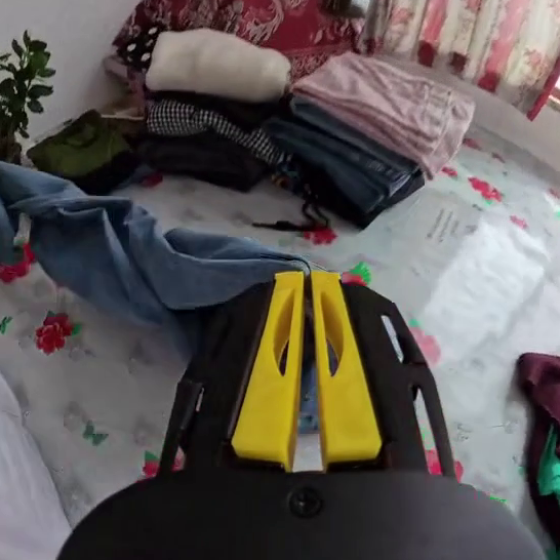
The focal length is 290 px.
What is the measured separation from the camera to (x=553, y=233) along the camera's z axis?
3.218ft

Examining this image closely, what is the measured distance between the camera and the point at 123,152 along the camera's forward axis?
2.755ft

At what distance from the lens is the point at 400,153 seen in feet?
2.20

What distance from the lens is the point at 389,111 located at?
63.9 cm

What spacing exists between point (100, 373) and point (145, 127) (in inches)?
32.17

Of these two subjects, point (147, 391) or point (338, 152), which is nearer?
point (147, 391)

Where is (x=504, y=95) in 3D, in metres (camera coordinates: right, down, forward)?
(1.440, -1.209, 1.284)

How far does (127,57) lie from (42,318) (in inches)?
52.25

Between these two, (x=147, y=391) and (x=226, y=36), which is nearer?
(x=147, y=391)

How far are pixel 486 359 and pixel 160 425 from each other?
773 mm

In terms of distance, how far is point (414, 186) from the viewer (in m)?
0.96

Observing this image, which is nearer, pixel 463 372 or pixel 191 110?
pixel 463 372

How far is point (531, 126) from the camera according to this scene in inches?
51.30

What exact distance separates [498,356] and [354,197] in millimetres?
604

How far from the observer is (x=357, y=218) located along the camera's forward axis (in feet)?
2.83

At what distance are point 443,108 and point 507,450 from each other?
91.0 centimetres

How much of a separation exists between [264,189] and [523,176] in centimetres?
159.1

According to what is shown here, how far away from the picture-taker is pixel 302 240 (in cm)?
82.2

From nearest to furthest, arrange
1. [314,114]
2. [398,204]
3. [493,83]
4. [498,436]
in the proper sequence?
[498,436] < [314,114] < [398,204] < [493,83]

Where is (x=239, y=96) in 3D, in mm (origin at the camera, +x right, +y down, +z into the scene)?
(-129, -552, 768)

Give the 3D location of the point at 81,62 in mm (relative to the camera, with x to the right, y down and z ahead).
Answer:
(-1090, -1165, 1071)

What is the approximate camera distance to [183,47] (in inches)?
27.79

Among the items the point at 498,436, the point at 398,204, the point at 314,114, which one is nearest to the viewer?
the point at 498,436
